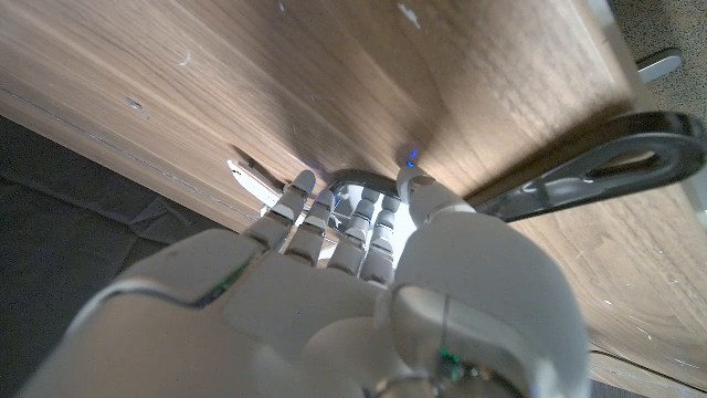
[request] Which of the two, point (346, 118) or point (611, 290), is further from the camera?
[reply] point (611, 290)
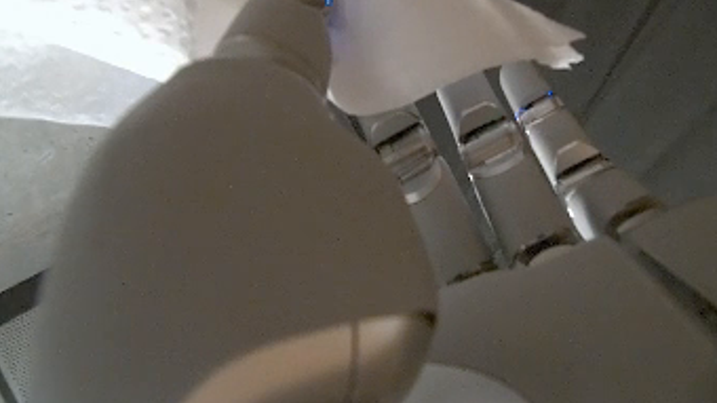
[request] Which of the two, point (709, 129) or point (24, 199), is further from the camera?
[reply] point (24, 199)
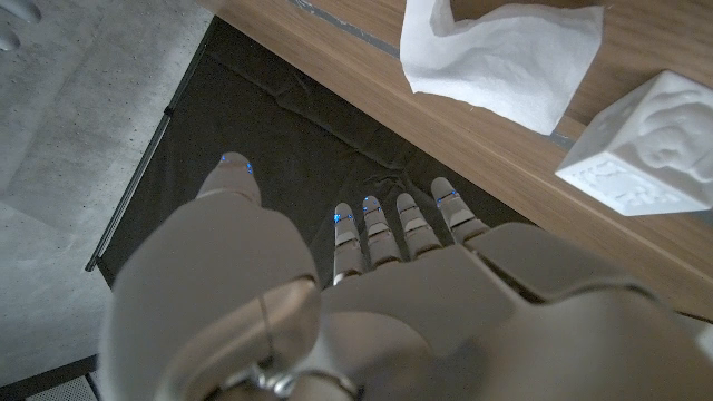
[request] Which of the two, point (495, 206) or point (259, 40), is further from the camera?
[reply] point (259, 40)
